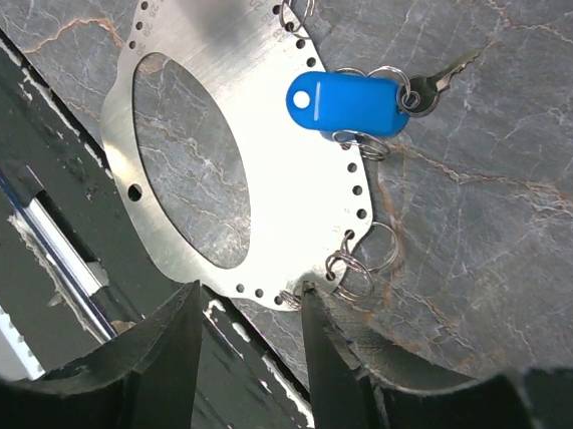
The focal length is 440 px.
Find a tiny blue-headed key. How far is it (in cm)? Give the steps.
Location: (336, 100)
Endpoints: (286, 98), (399, 108)
Apparent size = sqrt((399 - 286)**2 + (108 - 98)**2) = 113 px
Actual size ~ 4.4 cm
Distance from the camera = focal length * actual size / apparent size = 440 * 4.4 / 113 = 17.1 cm
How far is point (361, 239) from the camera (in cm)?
17.7
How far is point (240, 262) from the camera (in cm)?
20.0
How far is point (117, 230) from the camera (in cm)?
22.7
